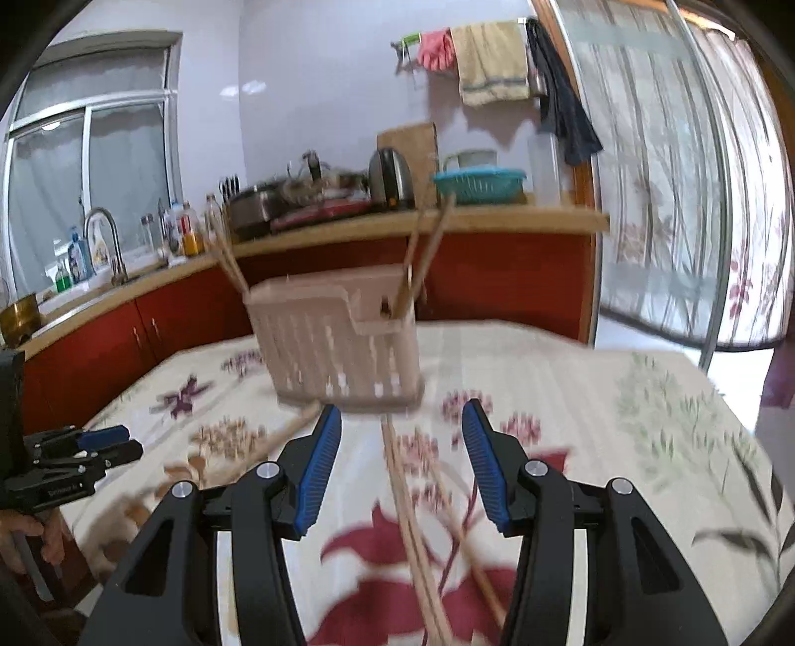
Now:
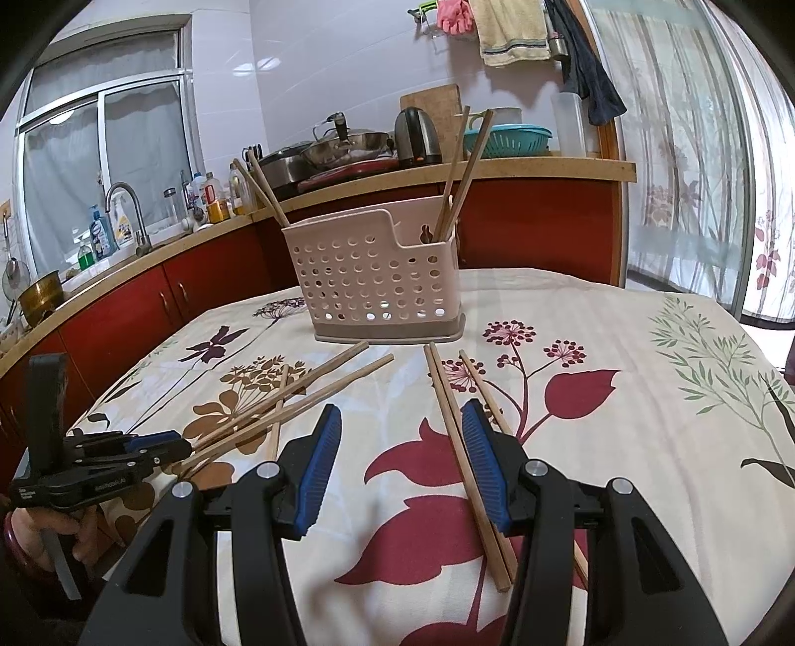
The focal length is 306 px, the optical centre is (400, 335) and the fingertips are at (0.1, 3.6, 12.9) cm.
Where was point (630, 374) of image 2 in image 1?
[586, 452]
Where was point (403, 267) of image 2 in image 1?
[359, 341]
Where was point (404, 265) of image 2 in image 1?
[361, 340]
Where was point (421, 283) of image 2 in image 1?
[377, 358]
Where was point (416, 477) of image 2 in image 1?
[367, 559]
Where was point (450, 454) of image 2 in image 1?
[399, 539]
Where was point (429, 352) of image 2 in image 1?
[385, 429]
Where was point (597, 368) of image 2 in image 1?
[554, 446]
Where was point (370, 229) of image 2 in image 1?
[327, 308]
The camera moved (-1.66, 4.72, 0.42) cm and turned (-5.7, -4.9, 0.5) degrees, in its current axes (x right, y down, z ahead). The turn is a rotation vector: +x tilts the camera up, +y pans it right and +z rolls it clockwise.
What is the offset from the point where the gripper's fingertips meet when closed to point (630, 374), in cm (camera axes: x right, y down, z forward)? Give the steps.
Match in image 1: (586, 452)
Lens distortion: too large to triangulate
Depth by eye ≈ 21.3 cm
Right of the camera ≈ 20.4 cm
Down from the camera ≈ 3.5 cm
From the fingertips = (right, down, depth) - fingertips = (20.4, 3.5, 21.3) - (0.1, 3.6, 12.9) = (20.3, -0.1, 8.4) cm
Is that point where the fingertips would close? no
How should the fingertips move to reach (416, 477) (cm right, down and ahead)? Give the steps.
Match in image 1: (367, 559)
Lens distortion: too large to triangulate
Depth by eye ≈ 18.2 cm
Right of the camera ≈ 1.0 cm
Down from the camera ≈ 9.2 cm
From the fingertips = (right, down, depth) - fingertips = (1.0, 9.2, 18.2) - (0.1, 3.6, 12.9) = (0.9, 5.6, 5.3) cm
Is that point where the fingertips would close? no
